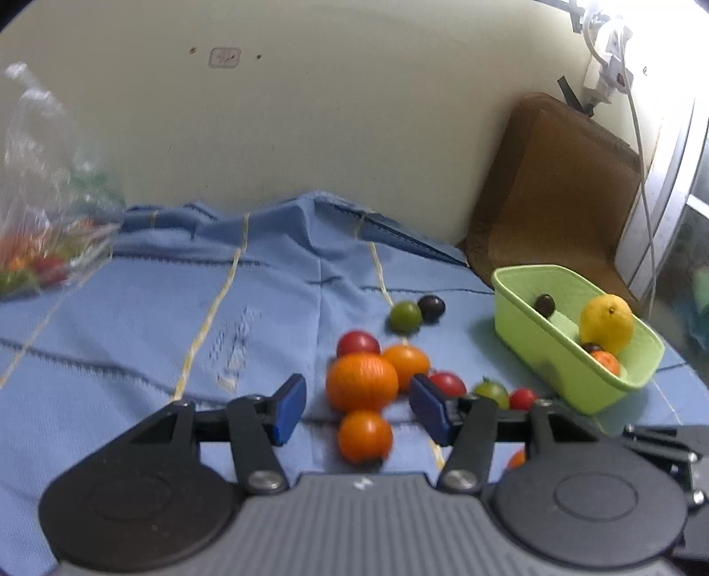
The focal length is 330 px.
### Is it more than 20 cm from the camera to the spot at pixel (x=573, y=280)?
yes

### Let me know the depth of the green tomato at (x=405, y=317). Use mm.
256 mm

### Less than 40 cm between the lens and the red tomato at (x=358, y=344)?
yes

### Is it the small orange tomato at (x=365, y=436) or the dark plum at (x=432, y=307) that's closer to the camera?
the small orange tomato

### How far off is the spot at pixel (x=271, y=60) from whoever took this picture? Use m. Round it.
0.27 m

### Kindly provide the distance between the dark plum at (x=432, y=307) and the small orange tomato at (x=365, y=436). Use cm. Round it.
15 cm

